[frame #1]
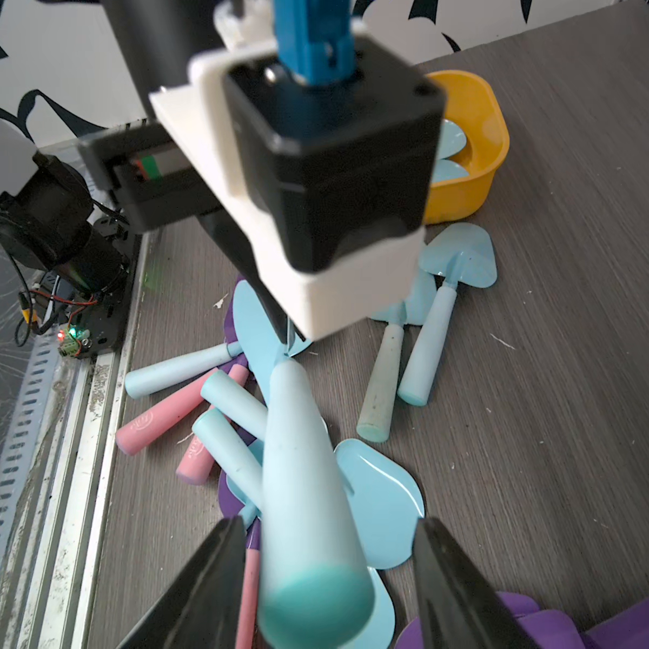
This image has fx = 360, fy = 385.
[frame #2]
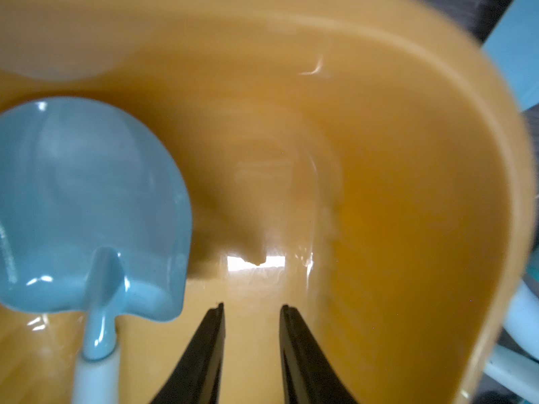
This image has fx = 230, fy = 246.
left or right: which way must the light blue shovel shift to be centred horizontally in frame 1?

left

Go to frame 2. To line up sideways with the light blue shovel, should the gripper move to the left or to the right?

left

